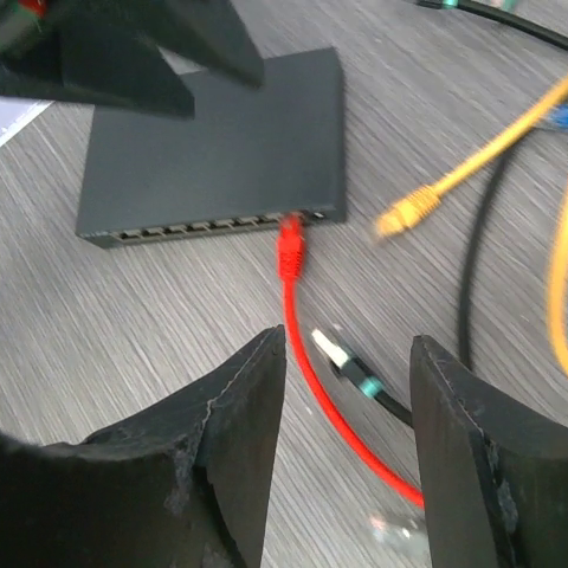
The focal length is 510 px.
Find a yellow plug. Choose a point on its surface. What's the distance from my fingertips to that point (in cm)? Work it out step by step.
Where the fingertips would meet: at (341, 343), depth ≈ 14.9 cm
Yellow plug: at (410, 210), depth ≈ 26.8 cm
Ahead = object depth − fingertip depth = 26.8 − 14.9 = 11.9 cm
Right of the fingertips ≈ 3.3 cm
Down from the fingertips ≈ -5.6 cm
Total distance = √(ahead² + right² + down²) = √(11.9² + 3.3² + (-5.6)²) = 13.6 cm
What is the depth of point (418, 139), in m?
0.291
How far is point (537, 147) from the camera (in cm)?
27.3
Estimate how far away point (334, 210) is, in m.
0.269
